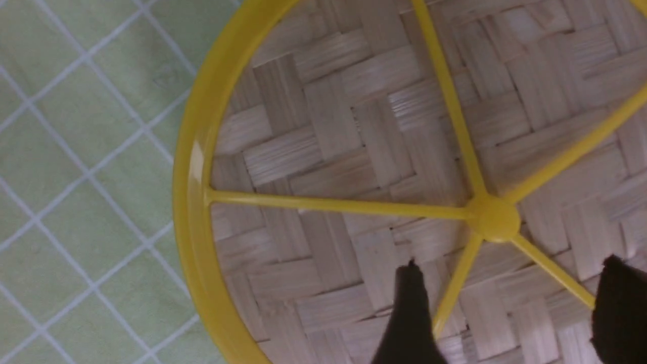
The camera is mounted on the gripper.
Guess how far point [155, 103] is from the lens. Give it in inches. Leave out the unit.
8.8
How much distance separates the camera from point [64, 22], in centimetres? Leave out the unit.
22.3
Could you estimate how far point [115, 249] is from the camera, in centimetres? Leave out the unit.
22.7
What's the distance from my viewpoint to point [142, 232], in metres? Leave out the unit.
0.226
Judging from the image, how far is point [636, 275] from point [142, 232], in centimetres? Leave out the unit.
20.1
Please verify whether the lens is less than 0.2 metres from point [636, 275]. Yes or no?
yes
